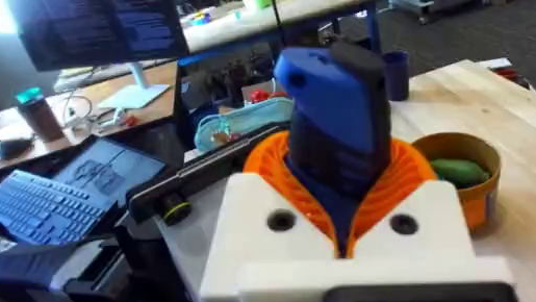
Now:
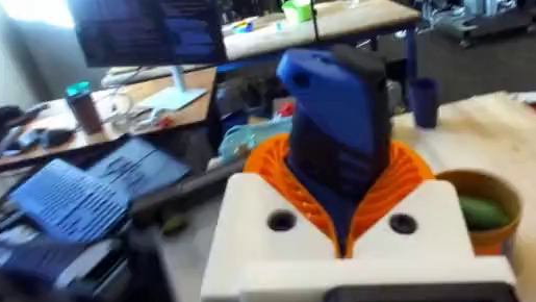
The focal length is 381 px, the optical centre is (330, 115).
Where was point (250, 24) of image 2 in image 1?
[207, 15]
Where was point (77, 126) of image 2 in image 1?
[34, 134]
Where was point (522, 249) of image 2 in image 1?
[504, 199]
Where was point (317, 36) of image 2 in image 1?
[279, 23]
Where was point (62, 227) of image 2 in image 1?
[38, 236]
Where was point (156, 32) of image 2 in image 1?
[109, 29]
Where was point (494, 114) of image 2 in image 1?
[462, 82]
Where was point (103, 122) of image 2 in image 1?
[62, 127]
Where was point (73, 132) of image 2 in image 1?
[30, 141]
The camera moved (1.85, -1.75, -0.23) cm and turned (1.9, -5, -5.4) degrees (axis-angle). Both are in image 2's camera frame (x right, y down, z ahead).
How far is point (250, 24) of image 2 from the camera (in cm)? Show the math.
Same point in image 1: (207, 15)
Lens distortion: small
Corrected for the turn = (207, 15) rotated by (-1.9, 5, 5.4) degrees = (253, 21)
Shift in x = 253 - 250 = 3 px, too small to triangulate
Estimated depth ≈ 254.4 cm
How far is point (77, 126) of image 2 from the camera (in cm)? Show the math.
Same point in image 1: (34, 134)
Lens distortion: small
Corrected for the turn = (34, 134) rotated by (-1.9, 5, 5.4) degrees = (83, 120)
Shift in x = 83 - 77 = 6 px, too small to triangulate
Estimated depth ≈ 140.6 cm
